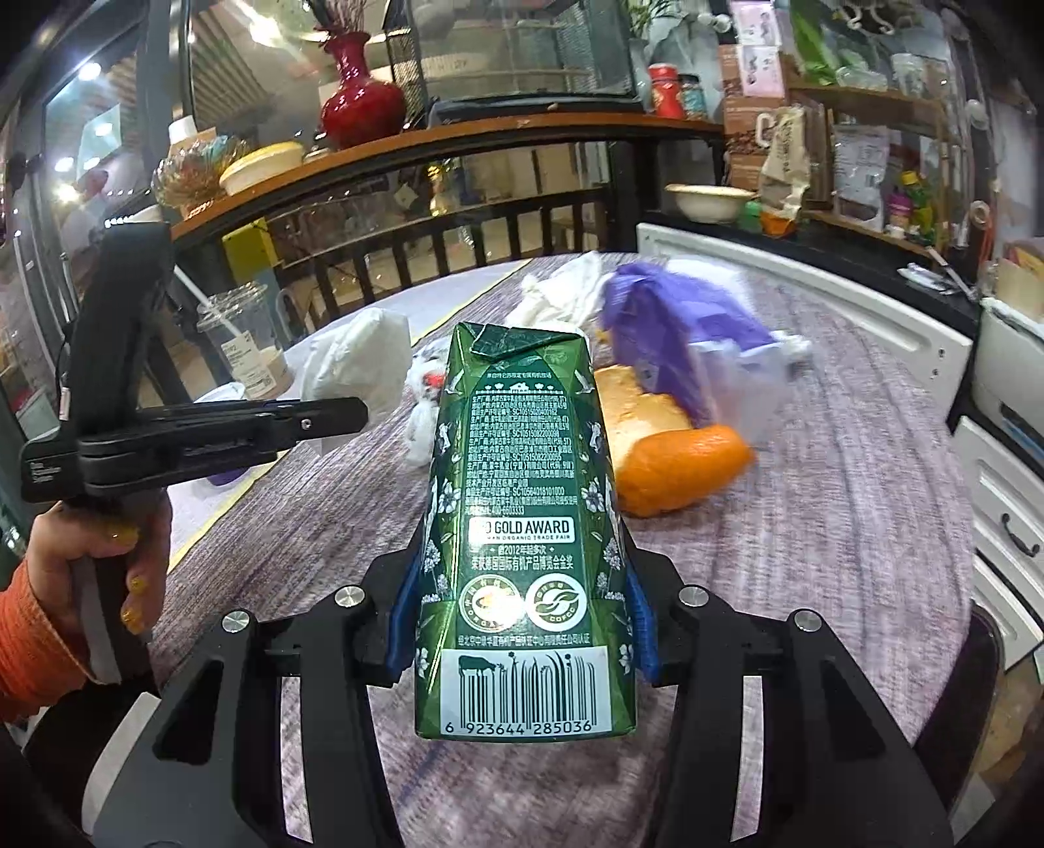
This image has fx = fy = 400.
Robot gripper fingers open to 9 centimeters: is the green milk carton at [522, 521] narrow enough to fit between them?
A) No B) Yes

B)

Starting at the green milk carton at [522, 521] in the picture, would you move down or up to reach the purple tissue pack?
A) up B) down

A)

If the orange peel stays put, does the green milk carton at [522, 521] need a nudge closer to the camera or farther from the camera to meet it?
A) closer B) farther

B)

